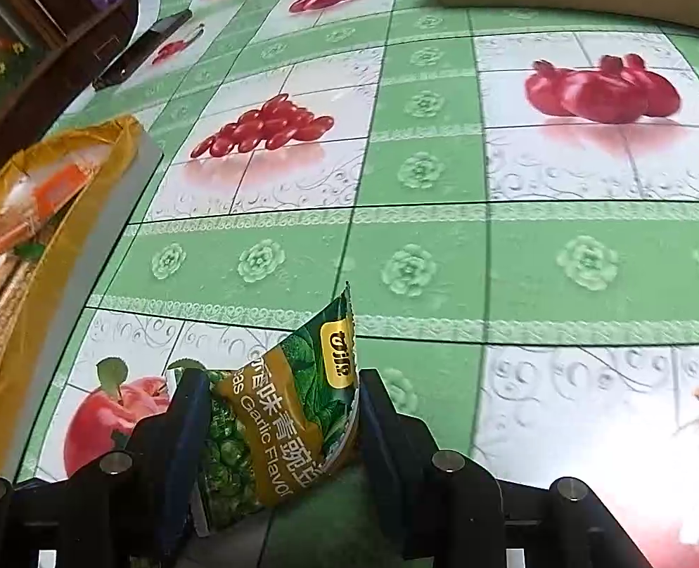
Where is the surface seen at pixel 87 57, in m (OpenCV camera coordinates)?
(-0.848, -0.767, 1.105)

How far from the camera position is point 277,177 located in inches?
8.36

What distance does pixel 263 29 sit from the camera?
343 millimetres

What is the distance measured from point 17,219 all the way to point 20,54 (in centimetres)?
128.4

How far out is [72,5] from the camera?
106.8 centimetres

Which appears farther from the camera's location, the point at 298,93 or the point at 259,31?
the point at 259,31

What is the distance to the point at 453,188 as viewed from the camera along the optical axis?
0.174 meters

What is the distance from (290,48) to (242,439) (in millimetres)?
292

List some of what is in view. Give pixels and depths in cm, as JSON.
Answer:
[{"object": "green garlic pea packet", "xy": [292, 412], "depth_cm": 10.6}]

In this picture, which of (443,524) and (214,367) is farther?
(214,367)

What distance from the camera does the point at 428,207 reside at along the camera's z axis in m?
0.173

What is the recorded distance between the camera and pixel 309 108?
0.778 feet

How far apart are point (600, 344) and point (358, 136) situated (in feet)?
0.488

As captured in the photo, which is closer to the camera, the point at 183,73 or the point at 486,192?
the point at 486,192

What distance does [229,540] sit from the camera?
0.403ft

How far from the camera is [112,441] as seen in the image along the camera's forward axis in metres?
0.157

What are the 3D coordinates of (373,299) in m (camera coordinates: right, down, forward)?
(0.009, 0.006, 0.158)

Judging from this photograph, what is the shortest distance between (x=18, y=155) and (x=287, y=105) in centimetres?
25.7
